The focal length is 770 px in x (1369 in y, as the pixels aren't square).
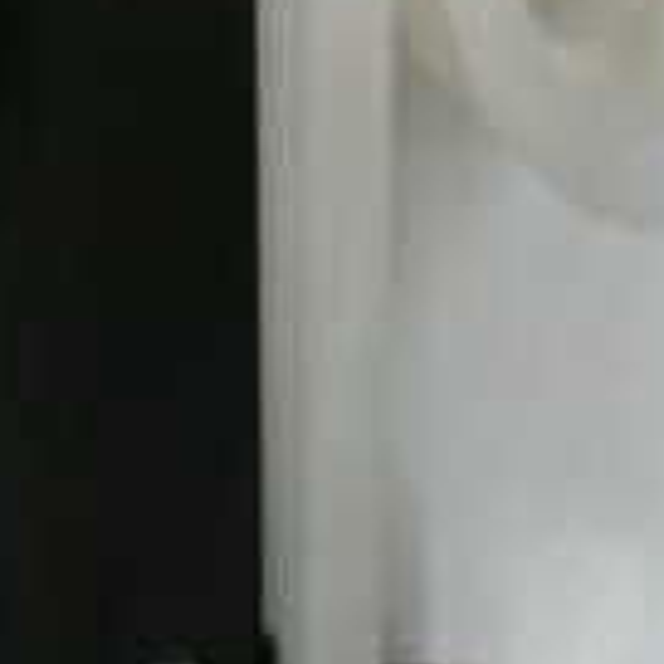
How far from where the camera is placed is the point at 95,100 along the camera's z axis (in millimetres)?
221

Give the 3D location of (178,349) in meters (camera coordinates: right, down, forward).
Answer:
(-0.046, 0.003, 0.228)

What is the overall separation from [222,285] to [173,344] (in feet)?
0.06

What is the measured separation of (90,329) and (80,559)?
3.9 cm

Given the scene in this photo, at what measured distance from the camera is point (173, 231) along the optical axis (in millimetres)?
226

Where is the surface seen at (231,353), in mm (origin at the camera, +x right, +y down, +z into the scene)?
(-30, 4, 230)

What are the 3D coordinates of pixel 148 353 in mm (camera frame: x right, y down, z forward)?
(-55, 4, 226)

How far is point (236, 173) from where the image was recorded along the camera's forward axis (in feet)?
0.75

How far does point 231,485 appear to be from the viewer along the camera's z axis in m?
0.23

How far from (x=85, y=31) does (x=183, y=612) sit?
10.2 centimetres

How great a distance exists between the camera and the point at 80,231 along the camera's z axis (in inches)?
8.74

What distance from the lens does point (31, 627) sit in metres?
0.23

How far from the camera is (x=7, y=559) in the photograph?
22.3 centimetres

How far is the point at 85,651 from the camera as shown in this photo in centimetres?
22.8

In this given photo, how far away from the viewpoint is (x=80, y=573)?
22.7 centimetres
